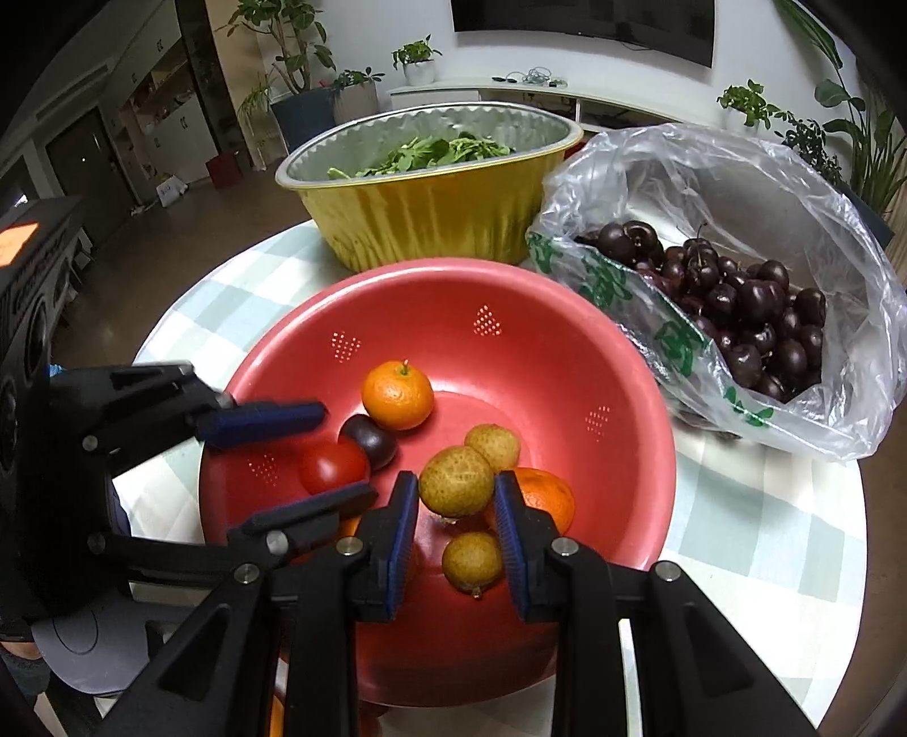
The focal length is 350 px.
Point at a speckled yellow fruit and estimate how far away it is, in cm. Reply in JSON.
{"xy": [458, 479], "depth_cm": 11.3}
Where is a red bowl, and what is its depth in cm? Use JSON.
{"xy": [515, 351], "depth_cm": 17.9}
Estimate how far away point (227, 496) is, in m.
0.119
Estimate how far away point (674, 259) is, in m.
0.220
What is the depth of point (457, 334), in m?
0.189
